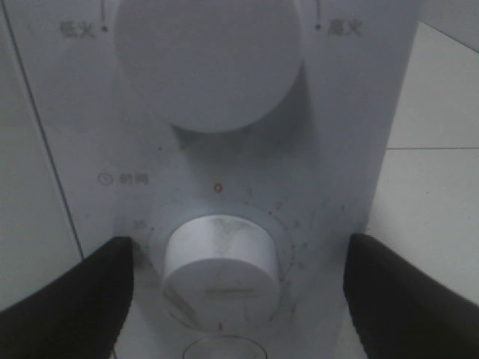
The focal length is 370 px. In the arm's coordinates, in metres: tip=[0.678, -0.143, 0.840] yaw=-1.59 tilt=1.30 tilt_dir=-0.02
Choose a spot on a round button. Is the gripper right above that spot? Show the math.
Round button: at (221, 348)
Going straight down, the gripper lands at: (240, 261)
Gap right in the image ≈ -0.005 m
Gap up in the image ≈ 0.001 m
Image right, in the arm's axes = (cos(yaw), sin(yaw)) = (cos(-1.59), sin(-1.59)) = (-0.019, -1.000)
Image up, in the arm's axes = (-sin(yaw), cos(yaw)) = (1.000, -0.019)
Move = gap right × image right + gap up × image up = -0.005 × (-0.019, -1.000) + 0.001 × (1.000, -0.019) = (0.001, 0.005) m
Target = tip + move = (0.678, -0.143) + (0.001, 0.005) = (0.679, -0.138) m
Distance to move = √(0.001² + 0.005²) = 0.005 m
Lined up (within 0.02 m)? 0.005 < 0.02, so yes
